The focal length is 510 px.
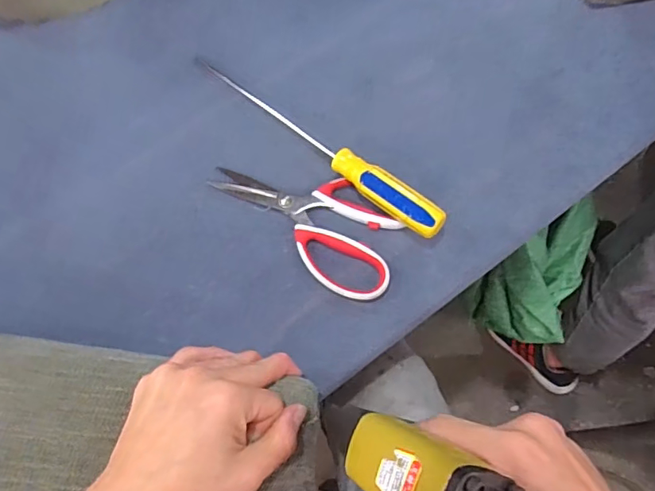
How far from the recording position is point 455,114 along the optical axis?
20.16 inches

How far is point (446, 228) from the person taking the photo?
464 millimetres

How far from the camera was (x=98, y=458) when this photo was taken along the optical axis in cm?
33.5

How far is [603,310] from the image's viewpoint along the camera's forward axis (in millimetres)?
793

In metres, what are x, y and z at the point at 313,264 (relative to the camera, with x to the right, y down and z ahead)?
(-0.012, 0.017, 0.447)

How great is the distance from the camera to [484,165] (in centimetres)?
48.2

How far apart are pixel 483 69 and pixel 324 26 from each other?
18.1cm

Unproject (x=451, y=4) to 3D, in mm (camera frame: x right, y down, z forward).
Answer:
(141, -276, 587)

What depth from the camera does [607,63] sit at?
55.0 centimetres

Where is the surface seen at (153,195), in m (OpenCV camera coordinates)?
(-0.160, -0.046, 0.473)

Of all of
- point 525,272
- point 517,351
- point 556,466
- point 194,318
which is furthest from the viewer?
point 517,351

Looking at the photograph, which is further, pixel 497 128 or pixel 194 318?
pixel 497 128

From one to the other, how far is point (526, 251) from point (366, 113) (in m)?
0.26

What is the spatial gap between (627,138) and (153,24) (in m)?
0.51

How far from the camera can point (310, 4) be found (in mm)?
585

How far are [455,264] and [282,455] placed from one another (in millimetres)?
224

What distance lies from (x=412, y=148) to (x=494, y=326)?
381 mm

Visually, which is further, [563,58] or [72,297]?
[563,58]

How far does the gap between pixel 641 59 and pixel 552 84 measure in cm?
11.6

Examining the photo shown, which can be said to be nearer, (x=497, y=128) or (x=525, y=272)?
(x=497, y=128)

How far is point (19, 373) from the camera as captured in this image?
13.78 inches

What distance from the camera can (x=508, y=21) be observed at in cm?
57.5

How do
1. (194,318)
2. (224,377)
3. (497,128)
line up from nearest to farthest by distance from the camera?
(224,377) → (194,318) → (497,128)
